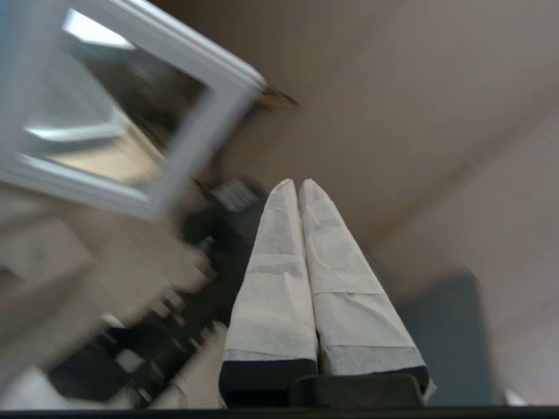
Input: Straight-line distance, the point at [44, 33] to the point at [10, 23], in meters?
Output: 0.073 m
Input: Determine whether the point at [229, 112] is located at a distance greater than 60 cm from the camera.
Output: Yep
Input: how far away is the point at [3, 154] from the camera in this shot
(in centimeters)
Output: 69.8 cm
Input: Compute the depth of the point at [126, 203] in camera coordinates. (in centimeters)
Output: 86.8 cm
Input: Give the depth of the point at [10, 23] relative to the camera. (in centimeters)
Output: 59.1 cm
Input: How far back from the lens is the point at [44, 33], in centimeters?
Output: 57.4 cm
